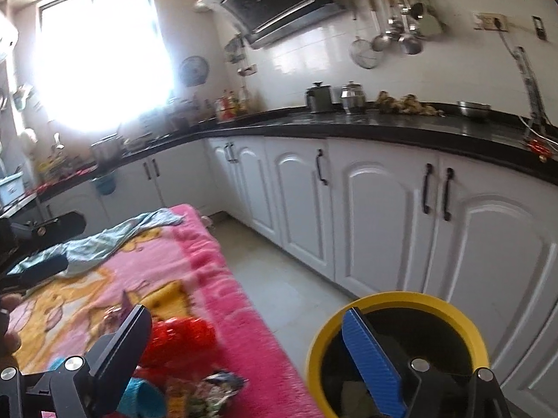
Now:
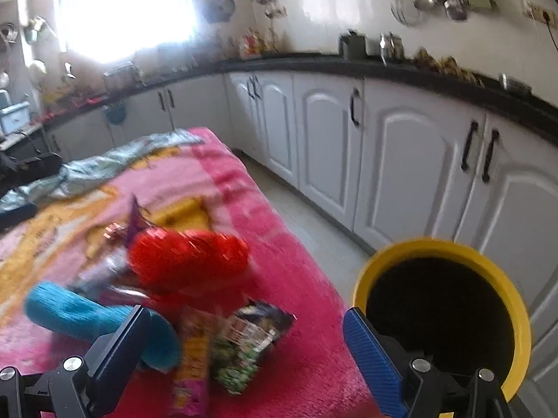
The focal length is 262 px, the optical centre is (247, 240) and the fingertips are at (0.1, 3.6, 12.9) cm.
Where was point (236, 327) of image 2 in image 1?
[205, 389]
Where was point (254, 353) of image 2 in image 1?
[217, 407]
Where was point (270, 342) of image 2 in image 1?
[227, 399]
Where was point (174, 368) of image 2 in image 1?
out of view
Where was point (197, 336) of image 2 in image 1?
[178, 397]
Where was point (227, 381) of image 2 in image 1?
out of view
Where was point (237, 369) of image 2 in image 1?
out of view
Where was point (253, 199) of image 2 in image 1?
[223, 281]
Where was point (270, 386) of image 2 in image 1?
out of view
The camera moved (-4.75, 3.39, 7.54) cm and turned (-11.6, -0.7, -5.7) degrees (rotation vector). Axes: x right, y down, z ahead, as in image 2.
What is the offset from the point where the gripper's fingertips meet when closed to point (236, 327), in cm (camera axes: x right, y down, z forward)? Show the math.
Same point in image 1: (205, 389)
Lens distortion: too large to triangulate
Depth by eye ~ 19.8 cm
Right of the camera ~ -0.9 cm
Down from the camera ~ 6.9 cm
From the fingertips = (right, down, depth) - fingertips = (-0.9, 6.9, 19.8) - (0.1, 3.6, 12.9) = (-1.0, 3.3, 6.9) cm
Between the fingers? no
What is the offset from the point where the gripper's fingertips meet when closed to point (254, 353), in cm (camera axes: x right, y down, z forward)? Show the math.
Same point in image 1: (217, 407)
Lens distortion: too large to triangulate
Depth by eye ~ 17.7 cm
Right of the camera ~ 0.5 cm
Down from the camera ~ 8.2 cm
From the fingertips = (right, down, depth) - fingertips = (0.5, 8.2, 17.7) - (0.1, 3.6, 12.9) = (0.4, 4.6, 4.8) cm
Between the fingers? no
